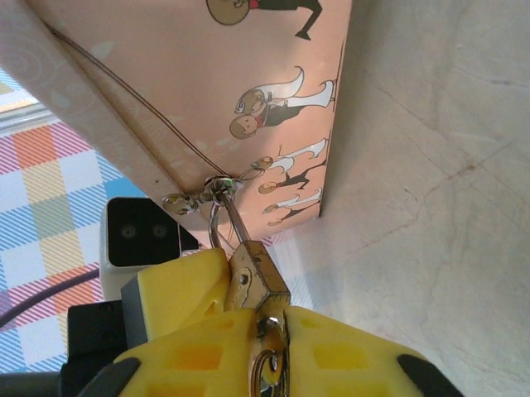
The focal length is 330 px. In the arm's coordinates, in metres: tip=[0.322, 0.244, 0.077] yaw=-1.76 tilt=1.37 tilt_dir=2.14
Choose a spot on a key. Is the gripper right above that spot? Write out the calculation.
Key: at (270, 364)
Where the gripper would land: (468, 258)
Gap right in the picture ~ 0.011 m (measured parallel to the ground, though from here the point appears left of the landing spot)
Gap up in the picture ~ -0.003 m
Picture right, in the arm's axes = (cos(yaw), sin(yaw)) = (cos(-1.76), sin(-1.76)) = (-0.188, -0.982)
Picture up, in the arm's axes = (-sin(yaw), cos(yaw)) = (0.982, -0.188)
Move = gap right * picture right + gap up * picture up = 0.011 * (-0.188, -0.982) + (-0.003) * (0.982, -0.188) = (-0.005, -0.010) m
New position = tip + move = (0.322, 0.244) + (-0.005, -0.010) = (0.317, 0.234) m
Length of the move = sqrt((-0.005)**2 + (-0.010)**2) = 0.011 m
Lined up (within 0.02 m)? 0.011 < 0.02, so yes
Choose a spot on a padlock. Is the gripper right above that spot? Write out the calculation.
Padlock: at (257, 277)
Where the gripper would land: (468, 258)
Gap right in the picture ~ -0.013 m
Gap up in the picture ~ -0.001 m
Picture right, in the arm's axes = (cos(yaw), sin(yaw)) = (cos(-1.76), sin(-1.76)) = (-0.188, -0.982)
Picture up, in the arm's axes = (-sin(yaw), cos(yaw)) = (0.982, -0.188)
Move = gap right * picture right + gap up * picture up = -0.013 * (-0.188, -0.982) + (-0.001) * (0.982, -0.188) = (0.001, 0.013) m
New position = tip + move = (0.322, 0.244) + (0.001, 0.013) = (0.323, 0.257) m
Length of the move = sqrt(0.001**2 + 0.013**2) = 0.013 m
Lined up (within 0.02 m)? 0.013 < 0.02, so yes
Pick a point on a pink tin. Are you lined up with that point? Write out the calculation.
Pink tin: at (207, 91)
Where the gripper would land: (468, 258)
Gap right in the picture ~ -0.067 m
Gap up in the picture ~ 0.021 m
Picture right, in the arm's axes = (cos(yaw), sin(yaw)) = (cos(-1.76), sin(-1.76)) = (-0.188, -0.982)
Picture up, in the arm's axes = (-sin(yaw), cos(yaw)) = (0.982, -0.188)
Move = gap right * picture right + gap up * picture up = -0.067 * (-0.188, -0.982) + 0.021 * (0.982, -0.188) = (0.033, 0.062) m
New position = tip + move = (0.322, 0.244) + (0.033, 0.062) = (0.355, 0.306) m
Length of the move = sqrt(0.033**2 + 0.062**2) = 0.070 m
Lined up (within 0.02 m)? 0.070 >= 0.02, so no
